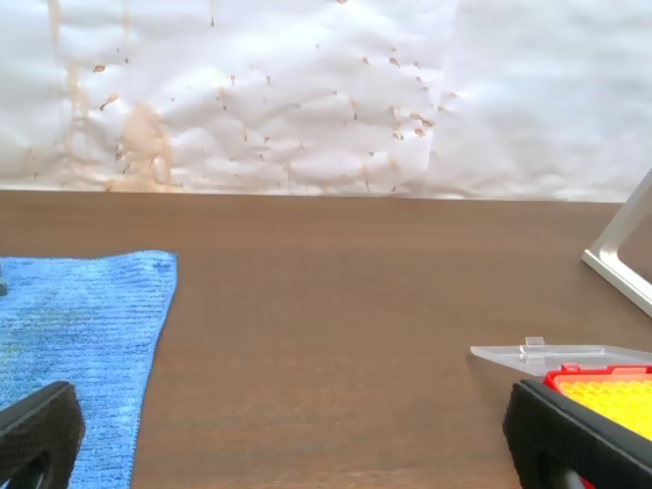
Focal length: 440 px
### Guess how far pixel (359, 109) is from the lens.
Approximately 23.4in.

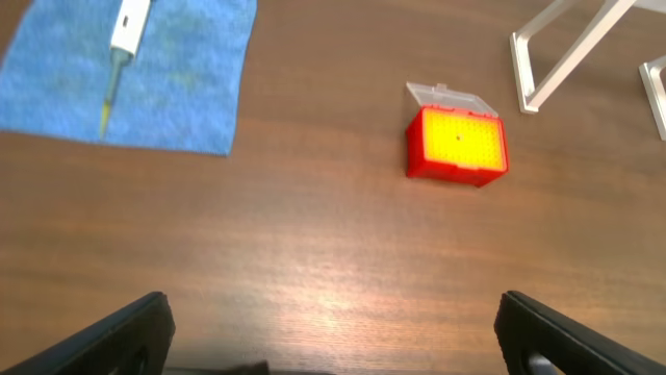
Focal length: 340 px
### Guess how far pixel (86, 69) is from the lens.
Approximately 17.6in.

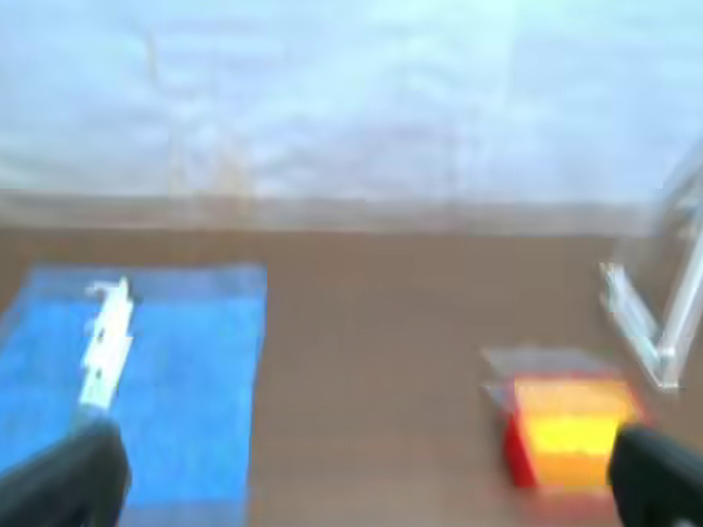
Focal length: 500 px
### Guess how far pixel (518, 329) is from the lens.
Approximately 25.6in.

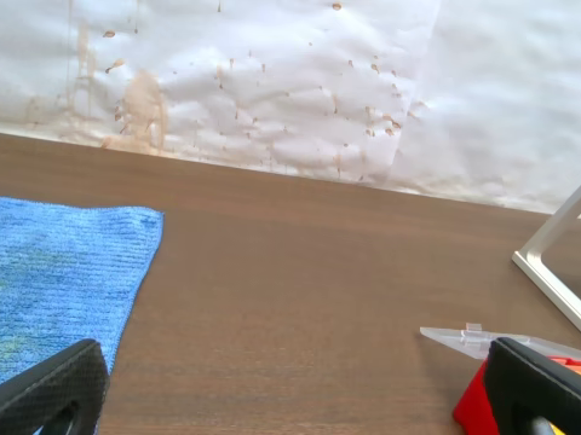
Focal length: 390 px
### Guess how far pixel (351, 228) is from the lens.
Approximately 20.6in.

